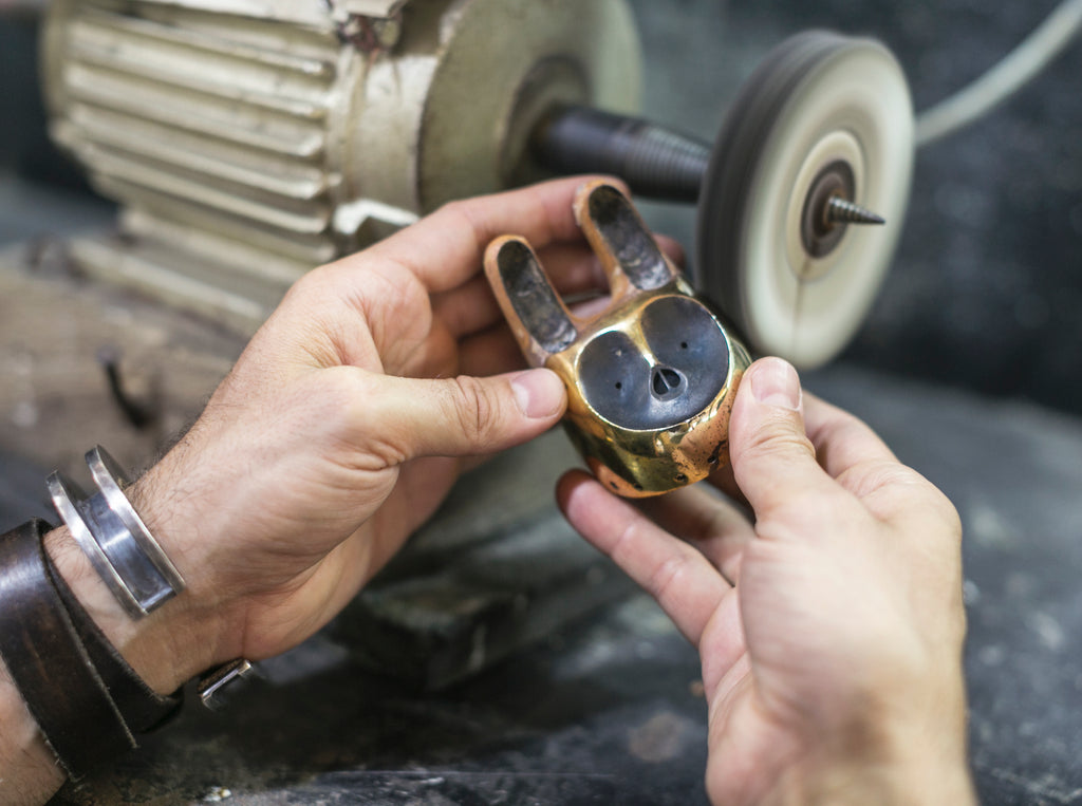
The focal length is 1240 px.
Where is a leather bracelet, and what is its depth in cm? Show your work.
Location: (117, 669)
Edge pixels: (45, 554), (161, 725)
Apparent size = √((161 - 45)² + (725 - 554)²) = 207 px
Actual size ≈ 6.6 cm
Depth = focal length × actual size / apparent size = 1240 × 6.6 / 207 = 39.5 cm
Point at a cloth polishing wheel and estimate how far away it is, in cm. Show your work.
Location: (807, 193)
Edge pixels: (771, 353), (840, 35)
Apparent size = √((840 - 771)² + (353 - 35)²) = 325 px
Actual size ≈ 12.3 cm
Depth = focal length × actual size / apparent size = 1240 × 12.3 / 325 = 46.9 cm
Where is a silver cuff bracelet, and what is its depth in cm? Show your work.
Location: (116, 537)
Edge pixels: (57, 472), (160, 606)
Apparent size = √((160 - 57)² + (606 - 472)²) = 169 px
Actual size ≈ 5.4 cm
Depth = focal length × actual size / apparent size = 1240 × 5.4 / 169 = 39.6 cm
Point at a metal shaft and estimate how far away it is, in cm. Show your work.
Location: (623, 151)
Edge pixels: (537, 130), (706, 171)
Apparent size = √((706 - 537)² + (171 - 130)²) = 174 px
Actual size ≈ 7.0 cm
Depth = focal length × actual size / apparent size = 1240 × 7.0 / 174 = 49.9 cm
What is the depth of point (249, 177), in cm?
52.3
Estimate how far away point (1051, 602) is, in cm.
55.8
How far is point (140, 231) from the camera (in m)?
0.64
